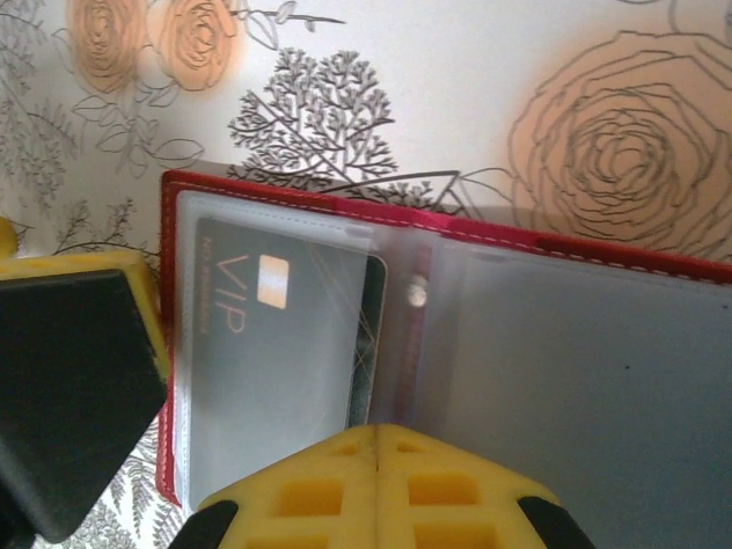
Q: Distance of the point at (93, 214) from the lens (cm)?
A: approximately 15 centimetres
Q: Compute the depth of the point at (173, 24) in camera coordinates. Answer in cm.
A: approximately 12 centimetres
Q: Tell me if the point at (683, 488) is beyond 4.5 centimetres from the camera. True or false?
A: true
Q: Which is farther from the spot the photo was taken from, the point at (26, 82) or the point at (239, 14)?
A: the point at (26, 82)
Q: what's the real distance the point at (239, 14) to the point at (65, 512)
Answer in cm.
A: approximately 12 centimetres
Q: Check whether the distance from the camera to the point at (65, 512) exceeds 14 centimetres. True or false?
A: false
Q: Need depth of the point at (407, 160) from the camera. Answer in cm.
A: approximately 9 centimetres
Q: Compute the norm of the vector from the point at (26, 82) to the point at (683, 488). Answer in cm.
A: approximately 22 centimetres
